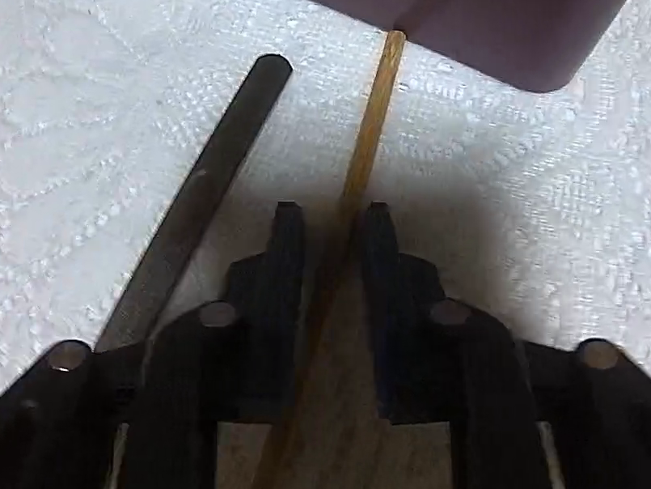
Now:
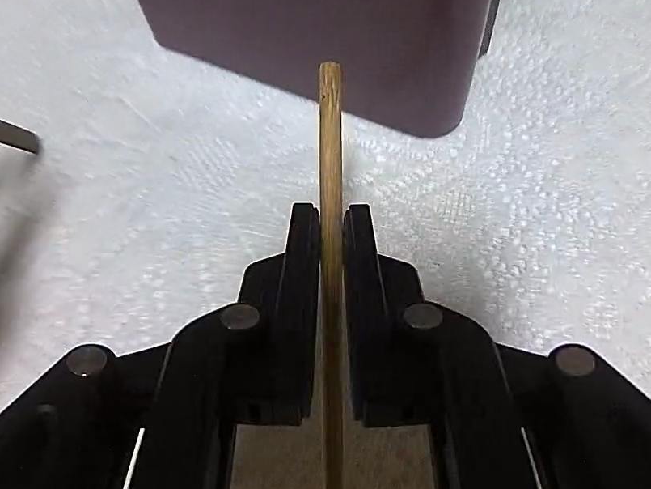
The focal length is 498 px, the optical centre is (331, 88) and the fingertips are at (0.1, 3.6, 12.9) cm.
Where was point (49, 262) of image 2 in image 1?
out of view
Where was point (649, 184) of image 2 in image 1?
out of view
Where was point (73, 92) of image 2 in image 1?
[31, 4]
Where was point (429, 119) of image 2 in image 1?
[542, 62]
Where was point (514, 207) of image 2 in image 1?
[648, 202]
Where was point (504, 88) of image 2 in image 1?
[623, 29]
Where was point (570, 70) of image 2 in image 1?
out of view
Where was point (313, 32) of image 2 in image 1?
out of view
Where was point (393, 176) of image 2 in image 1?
[490, 146]
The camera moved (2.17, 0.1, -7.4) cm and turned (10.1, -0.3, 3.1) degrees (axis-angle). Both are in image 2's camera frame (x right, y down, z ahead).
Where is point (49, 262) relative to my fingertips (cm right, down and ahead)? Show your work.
Same point in image 1: out of view, so can't triangulate
Estimated depth ≈ 18.5 cm
Right of the camera ≈ -12.5 cm
Down from the camera ≈ 7.7 cm
Offset = (right, down, depth) - fingertips = (-12.5, 7.7, 18.5) - (0.1, 3.6, 12.9) = (-12.6, 4.1, 5.6) cm
Would the fingertips close on that exact spot? no
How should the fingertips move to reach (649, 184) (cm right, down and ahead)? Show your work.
Same point in image 1: out of view, so can't triangulate
Estimated depth ≈ 18.7 cm
Right of the camera ≈ 14.2 cm
Down from the camera ≈ 4.3 cm
Offset = (right, down, depth) - fingertips = (14.2, 4.3, 18.7) - (0.1, 3.6, 12.9) = (14.1, 0.7, 5.8) cm
Would the fingertips close on that exact spot? no
